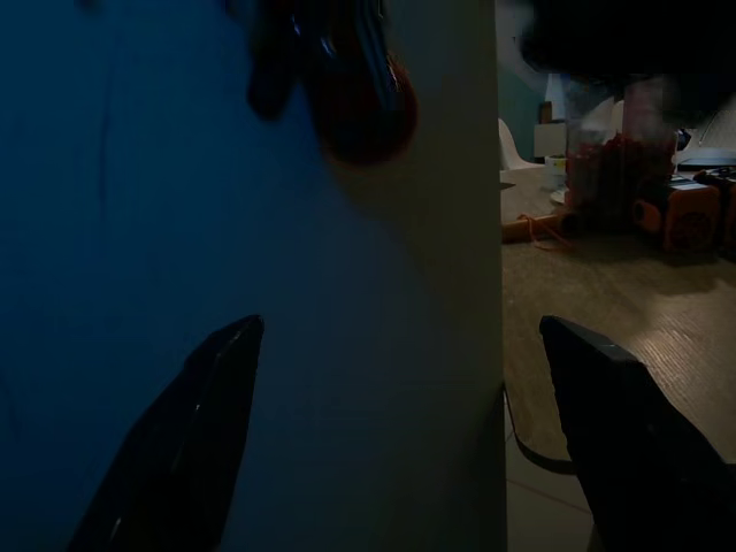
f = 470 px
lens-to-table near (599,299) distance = 49.8 cm
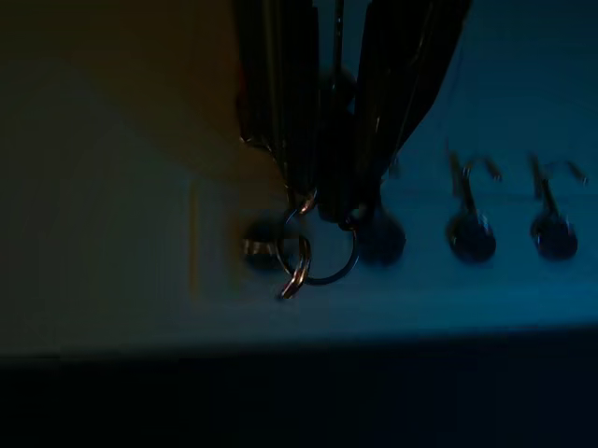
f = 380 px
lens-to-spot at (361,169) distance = 9.4 cm
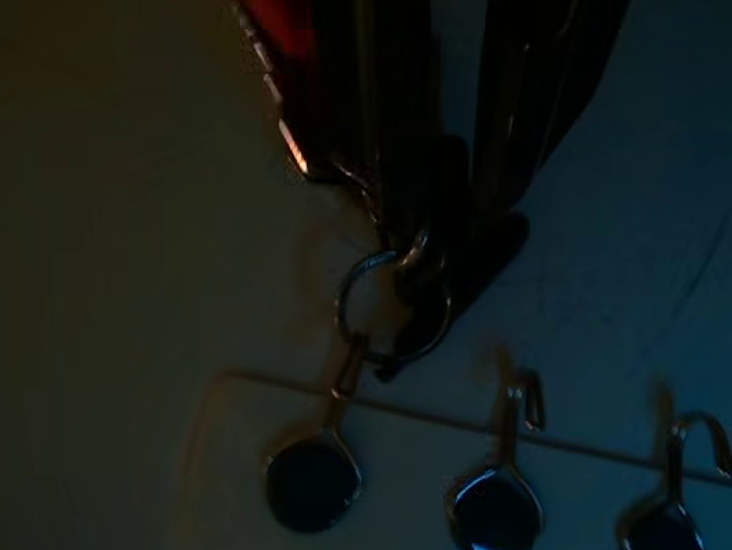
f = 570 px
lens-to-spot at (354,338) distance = 12.4 cm
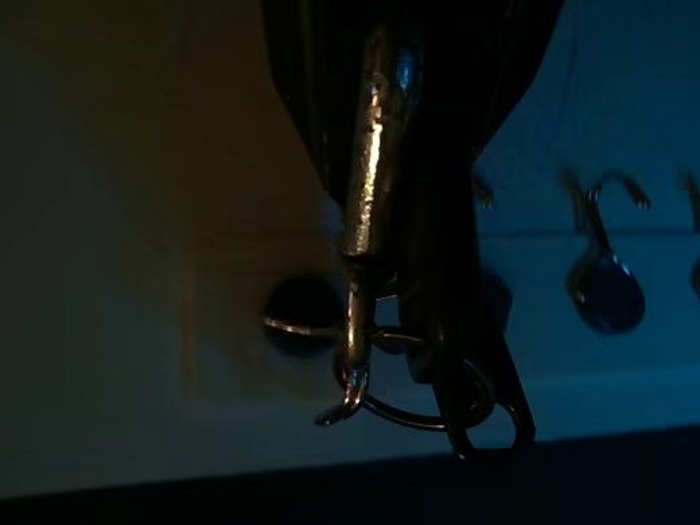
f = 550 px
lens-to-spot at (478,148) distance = 7.5 cm
